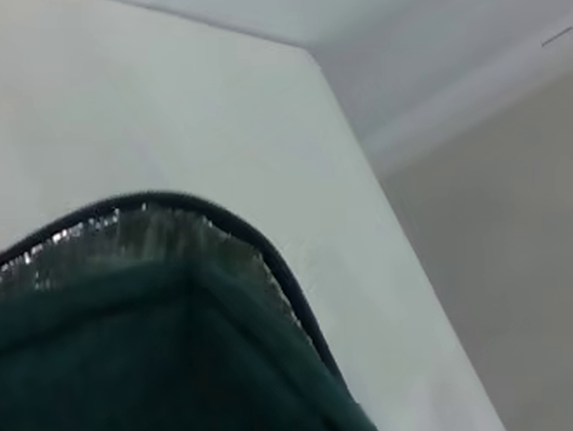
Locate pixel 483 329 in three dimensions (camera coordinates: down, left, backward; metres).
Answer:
(0.146, -0.250, -1.374)

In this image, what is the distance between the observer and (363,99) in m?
1.085

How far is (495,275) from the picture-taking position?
1355 mm

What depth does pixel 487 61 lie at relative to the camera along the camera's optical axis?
1139 mm

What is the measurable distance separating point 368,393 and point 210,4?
0.276 metres

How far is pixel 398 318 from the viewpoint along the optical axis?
79.8 centimetres

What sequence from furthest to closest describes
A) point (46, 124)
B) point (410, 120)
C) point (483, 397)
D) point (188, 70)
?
1. point (410, 120)
2. point (483, 397)
3. point (188, 70)
4. point (46, 124)

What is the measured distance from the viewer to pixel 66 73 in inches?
21.71

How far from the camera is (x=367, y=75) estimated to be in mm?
1014

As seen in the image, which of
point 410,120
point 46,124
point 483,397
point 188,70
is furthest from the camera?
point 410,120

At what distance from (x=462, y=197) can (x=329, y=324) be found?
698 mm

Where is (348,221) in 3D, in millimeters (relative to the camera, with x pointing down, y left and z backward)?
(5, -47, -810)

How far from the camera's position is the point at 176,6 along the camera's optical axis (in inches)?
26.93

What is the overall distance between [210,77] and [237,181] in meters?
0.087

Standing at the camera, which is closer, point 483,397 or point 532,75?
point 483,397

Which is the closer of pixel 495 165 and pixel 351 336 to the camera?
pixel 351 336

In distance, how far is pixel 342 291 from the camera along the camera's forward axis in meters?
0.733

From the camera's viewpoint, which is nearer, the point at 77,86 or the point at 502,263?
the point at 77,86

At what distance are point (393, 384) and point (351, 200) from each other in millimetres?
172

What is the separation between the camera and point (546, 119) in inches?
51.34

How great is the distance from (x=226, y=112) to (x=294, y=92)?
0.147 metres

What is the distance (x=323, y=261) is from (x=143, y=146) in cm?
19.1

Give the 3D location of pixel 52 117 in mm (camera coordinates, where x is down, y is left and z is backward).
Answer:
(-49, 115, -518)
